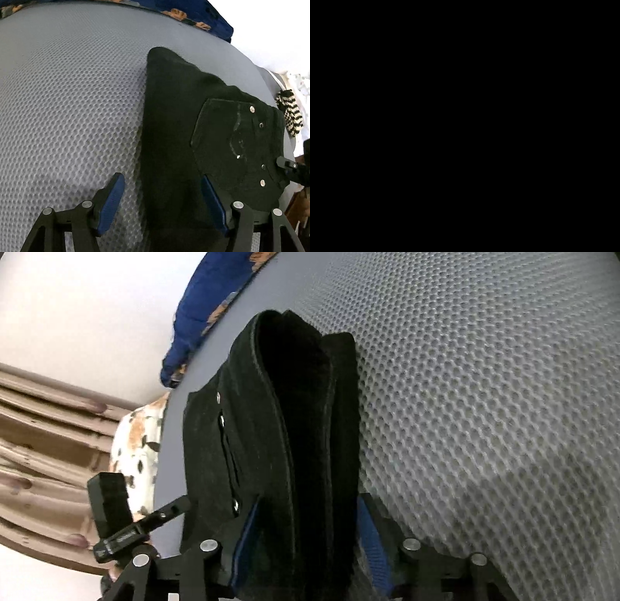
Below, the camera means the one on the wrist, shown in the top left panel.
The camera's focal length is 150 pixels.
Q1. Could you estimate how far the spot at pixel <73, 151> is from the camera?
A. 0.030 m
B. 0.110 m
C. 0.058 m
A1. B

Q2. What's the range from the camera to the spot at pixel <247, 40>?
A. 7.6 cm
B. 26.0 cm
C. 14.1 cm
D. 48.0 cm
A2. D

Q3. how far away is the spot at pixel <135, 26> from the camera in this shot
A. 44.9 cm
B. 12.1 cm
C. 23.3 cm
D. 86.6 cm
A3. C

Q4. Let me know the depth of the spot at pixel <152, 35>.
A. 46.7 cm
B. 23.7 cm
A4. B

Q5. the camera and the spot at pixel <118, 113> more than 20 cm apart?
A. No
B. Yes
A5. A

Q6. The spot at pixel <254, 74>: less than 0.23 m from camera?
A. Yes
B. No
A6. B

